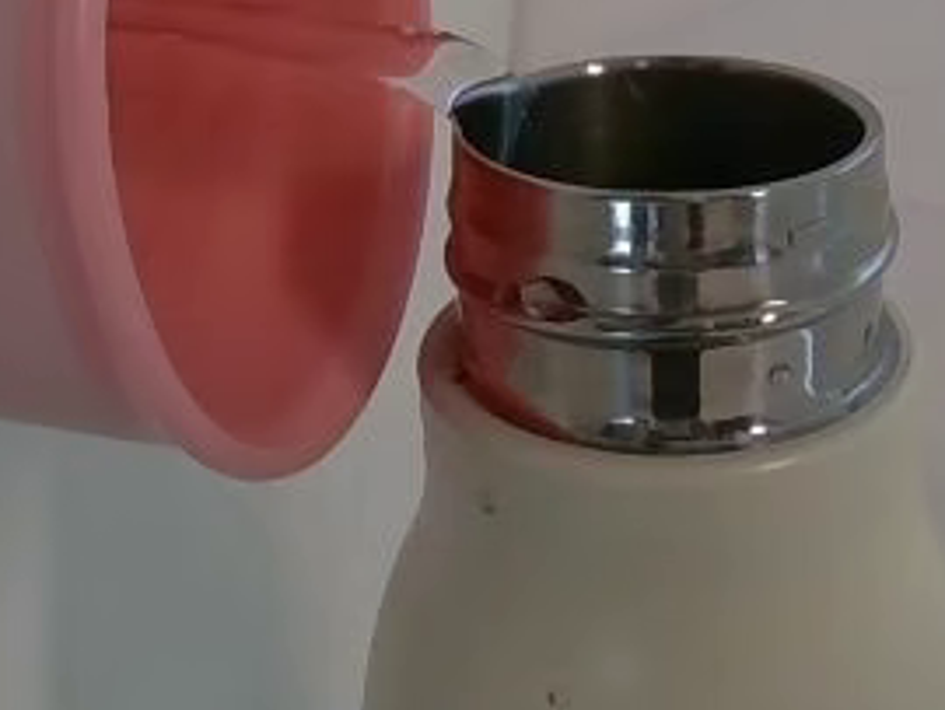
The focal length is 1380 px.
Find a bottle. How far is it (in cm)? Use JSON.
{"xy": [677, 704], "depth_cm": 12.5}
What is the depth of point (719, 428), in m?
0.118
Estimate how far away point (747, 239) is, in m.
0.114
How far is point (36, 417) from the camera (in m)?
0.106
